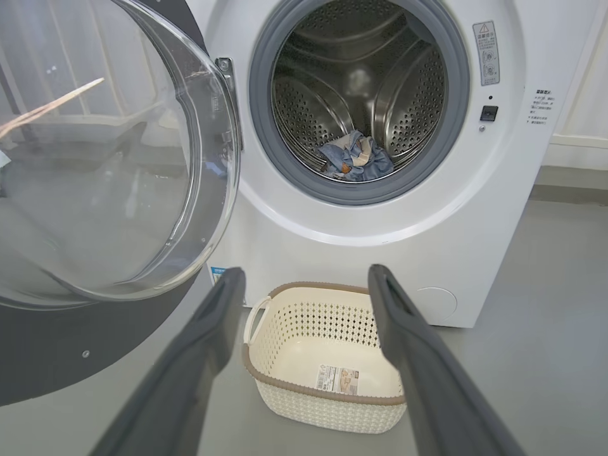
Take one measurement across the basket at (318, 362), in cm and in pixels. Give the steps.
Real size ≈ 24.9 cm
Endpoints: (289, 284), (344, 430)
Size in pixels = √((344 - 289)² + (430 - 284)²) = 156 px
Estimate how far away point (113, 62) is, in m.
0.25
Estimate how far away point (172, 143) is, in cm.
32.8
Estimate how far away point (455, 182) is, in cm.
48.0
